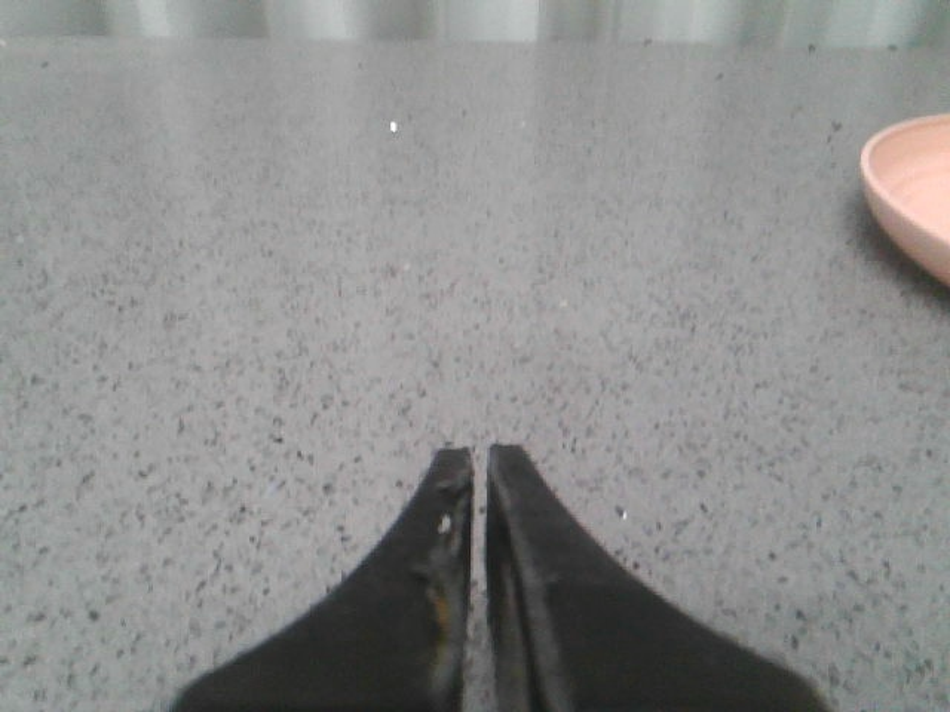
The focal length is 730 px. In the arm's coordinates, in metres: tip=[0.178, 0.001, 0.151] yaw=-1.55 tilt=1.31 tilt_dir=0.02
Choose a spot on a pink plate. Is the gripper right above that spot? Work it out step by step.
Pink plate: at (906, 159)
Where the gripper would land: (460, 686)
Offset right in the picture ≈ 0.197 m
Offset up in the picture ≈ 0.239 m
Picture right, in the arm's axes = (cos(yaw), sin(yaw)) = (cos(-1.55), sin(-1.55)) = (0.021, -1.000)
Picture up, in the arm's axes = (-sin(yaw), cos(yaw)) = (1.000, 0.021)
Move = offset right × picture right + offset up × picture up = 0.197 × (0.021, -1.000) + 0.239 × (1.000, 0.021) = (0.243, -0.192) m
New position = tip + move = (0.178, 0.001) + (0.243, -0.192) = (0.421, -0.191) m
Length of the move = √(0.243² + (-0.192)²) = 0.310 m
Lined up (within 0.02 m)? 0.310 ≥ 0.02, so no
